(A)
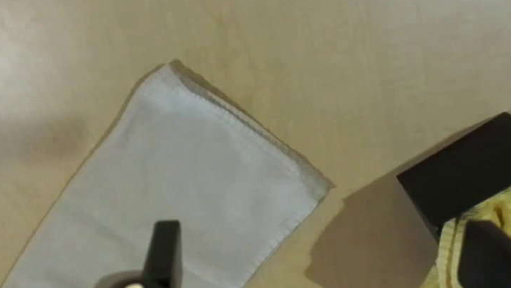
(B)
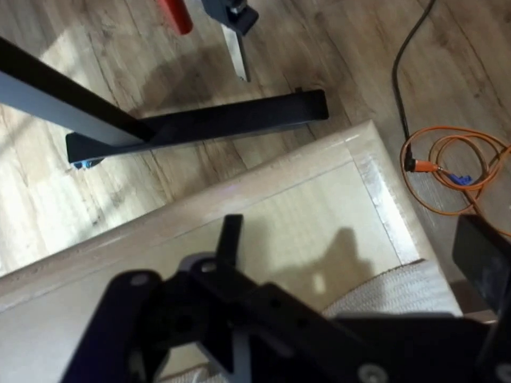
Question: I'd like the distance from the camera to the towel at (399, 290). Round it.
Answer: approximately 9 in

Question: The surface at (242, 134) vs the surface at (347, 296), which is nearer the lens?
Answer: the surface at (347, 296)

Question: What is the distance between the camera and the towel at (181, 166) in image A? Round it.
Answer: approximately 21 in

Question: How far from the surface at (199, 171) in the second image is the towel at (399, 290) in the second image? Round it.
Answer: approximately 34 in

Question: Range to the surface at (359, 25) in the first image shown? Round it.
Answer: approximately 19 in

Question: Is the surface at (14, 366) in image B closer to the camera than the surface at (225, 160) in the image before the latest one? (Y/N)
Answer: Y

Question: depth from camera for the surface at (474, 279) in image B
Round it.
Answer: approximately 6 in

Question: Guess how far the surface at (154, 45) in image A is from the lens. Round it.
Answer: approximately 19 in

